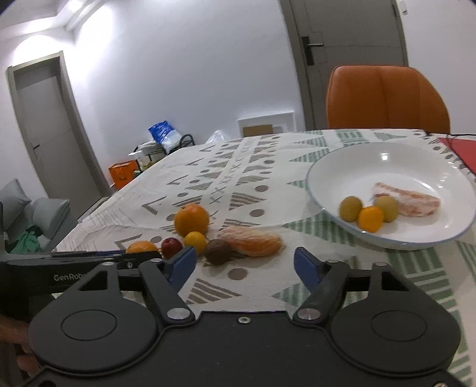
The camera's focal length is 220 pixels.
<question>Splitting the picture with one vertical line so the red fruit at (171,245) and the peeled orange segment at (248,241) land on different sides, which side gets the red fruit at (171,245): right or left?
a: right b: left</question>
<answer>b</answer>
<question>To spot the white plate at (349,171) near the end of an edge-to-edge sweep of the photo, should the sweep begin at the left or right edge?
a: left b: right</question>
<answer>a</answer>
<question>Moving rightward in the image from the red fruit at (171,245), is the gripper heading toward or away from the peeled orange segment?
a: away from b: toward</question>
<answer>b</answer>
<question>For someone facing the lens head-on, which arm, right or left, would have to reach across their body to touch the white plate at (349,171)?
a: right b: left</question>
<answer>a</answer>
